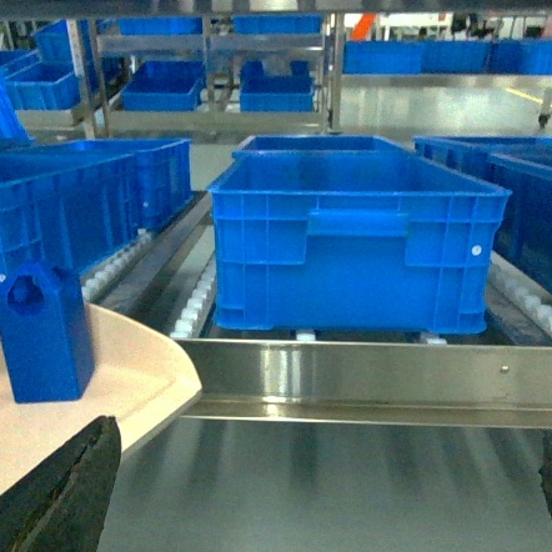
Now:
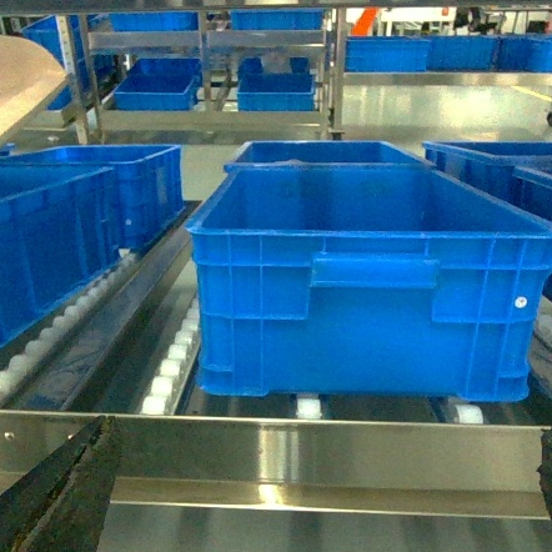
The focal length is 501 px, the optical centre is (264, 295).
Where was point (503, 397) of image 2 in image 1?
[464, 330]
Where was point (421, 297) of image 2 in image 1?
[396, 245]
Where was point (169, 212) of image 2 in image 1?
[179, 199]
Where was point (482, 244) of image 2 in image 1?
[443, 201]
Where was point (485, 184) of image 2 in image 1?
[464, 170]
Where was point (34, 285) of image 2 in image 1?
[71, 249]
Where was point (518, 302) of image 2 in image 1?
[474, 250]
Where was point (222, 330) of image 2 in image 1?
[236, 273]
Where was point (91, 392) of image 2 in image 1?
hidden
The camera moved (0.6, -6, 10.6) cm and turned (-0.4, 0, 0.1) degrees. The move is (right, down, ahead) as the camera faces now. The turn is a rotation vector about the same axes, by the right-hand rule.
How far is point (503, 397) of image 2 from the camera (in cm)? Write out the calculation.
Match in image 1: (464, 330)
Lens distortion: small
Corrected for the turn = (464, 330) rotated by (0.4, 0, -0.1) degrees = (464, 326)
Disparity in y = 326 - 397 = -71 px
Pixels from centre = 326 - 295 = 31 px
Depth = (focal length × move down - pixels from centre × move ahead) / disparity = (501 × (-6) - 31 × 10.6) / (-71) = (-3006 - 328.6) / (-71) = -3334.6 / (-71) = 47.0 cm
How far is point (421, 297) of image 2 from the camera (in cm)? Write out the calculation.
Match in image 1: (396, 245)
Lens distortion: small
Corrected for the turn = (396, 245) rotated by (0.4, 0, -0.1) degrees = (396, 241)
Disparity in y = 241 - 297 = -56 px
Pixels from centre = 241 - 295 = -54 px
Depth = (focal length × move down - pixels from centre × move ahead) / disparity = (501 × (-6) - (-54) × 10.6) / (-56) = (-3006 - (-572.4)) / (-56) = -2433.6 / (-56) = 43.5 cm
